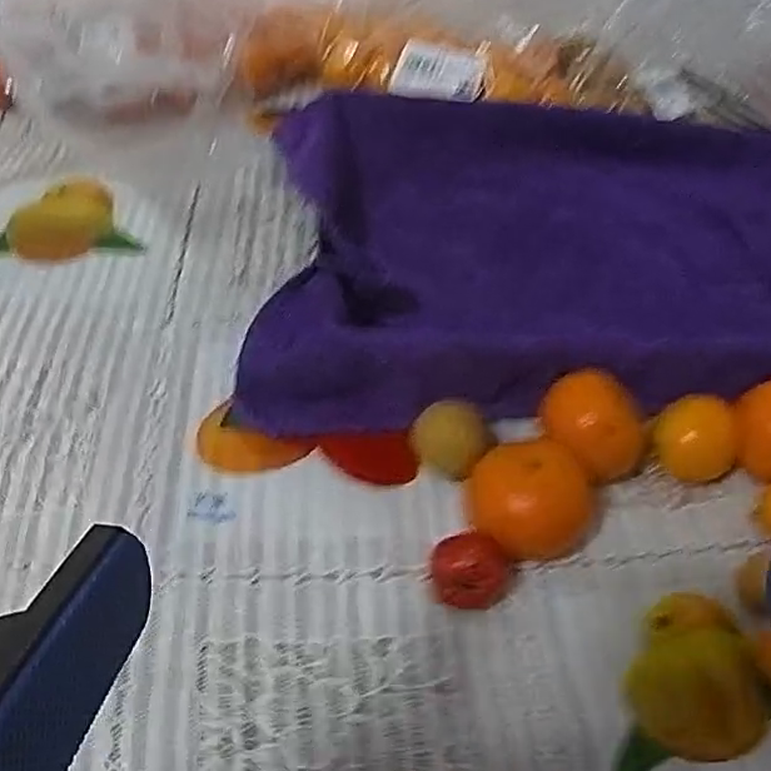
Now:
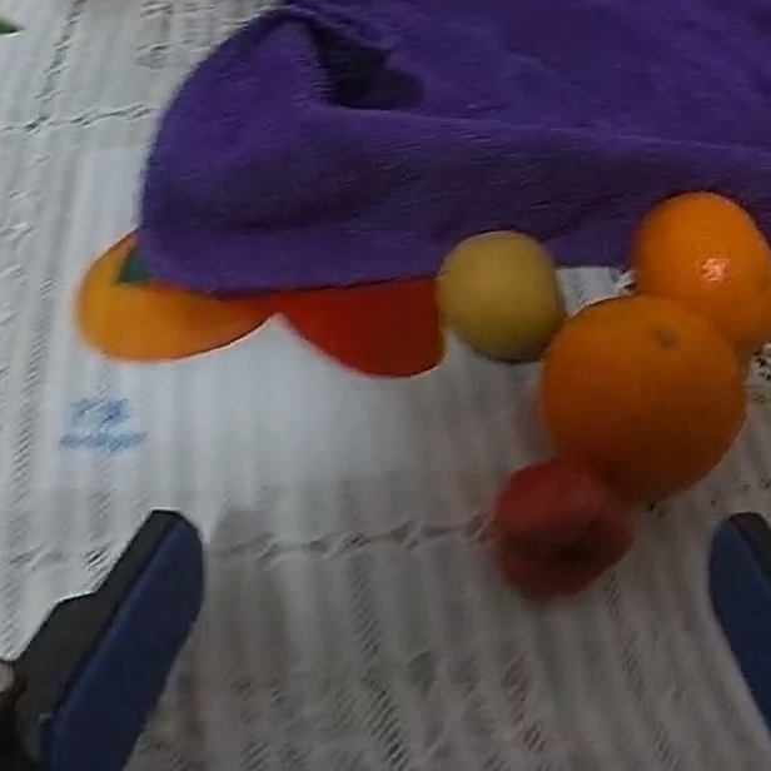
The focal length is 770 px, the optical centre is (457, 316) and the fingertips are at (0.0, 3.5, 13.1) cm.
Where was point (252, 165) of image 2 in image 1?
[300, 363]
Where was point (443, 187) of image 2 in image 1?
[421, 373]
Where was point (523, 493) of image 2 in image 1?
[444, 549]
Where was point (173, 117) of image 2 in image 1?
[252, 332]
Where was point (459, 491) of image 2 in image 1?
[417, 551]
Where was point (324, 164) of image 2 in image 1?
[344, 362]
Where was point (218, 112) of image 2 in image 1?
[279, 330]
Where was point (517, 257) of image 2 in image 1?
[456, 418]
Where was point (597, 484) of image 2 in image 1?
[487, 550]
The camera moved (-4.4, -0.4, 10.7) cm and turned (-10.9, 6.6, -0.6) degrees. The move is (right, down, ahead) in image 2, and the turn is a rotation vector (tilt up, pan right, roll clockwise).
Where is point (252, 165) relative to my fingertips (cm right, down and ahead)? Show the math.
Same point in image 1: (300, 363)
Lens distortion: small
Without the rotation = (300, 363) rotated by (10.9, -6.6, 0.6) degrees = (204, 213)
Parallax in x = 204 - 252 = -48 px
Pixels from centre = 204 - 457 = -253 px
Depth = (focal length * move right - pixels from centre * move ahead) / parallax = (770 * (-4.4) - (-253) * 10.7) / (-48) = (-3388 - (-2707.1)) / (-48) = -680.9 / (-48) = 14.2 cm
Right of the camera: about -3.9 cm
Down from the camera: about -2.9 cm
Offset = (right, down, depth) - fingertips = (-3.9, -2.9, 14.2) - (0.0, 3.5, 13.1) = (-3.9, -6.4, 1.1) cm
Is that point where the fingertips would close? no
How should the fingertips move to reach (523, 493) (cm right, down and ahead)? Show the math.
Same point in image 1: (444, 549)
Lens distortion: small
Without the rotation = (444, 549) rotated by (10.9, -6.6, 0.6) degrees = (355, 397)
Parallax in x = 355 - 523 = -168 px
Pixels from centre = 355 - 457 = -102 px
Depth = (focal length * move right - pixels from centre * move ahead) / parallax = (770 * (-4.4) - (-102) * 10.7) / (-168) = (-3388 - (-1091.4)) / (-168) = -2296.6 / (-168) = 13.7 cm
Right of the camera = (x - centre x) * depth / focal length = (523 - 457) * 13.7 / 770 = 1.2 cm
Down from the camera = (y - centre y) * depth / focal length = (493 - 316) * 13.7 / 770 = 3.1 cm
Offset = (right, down, depth) - fingertips = (1.2, 3.1, 13.7) - (0.0, 3.5, 13.1) = (1.2, -0.4, 0.6) cm
Is that point where the fingertips would close? maybe
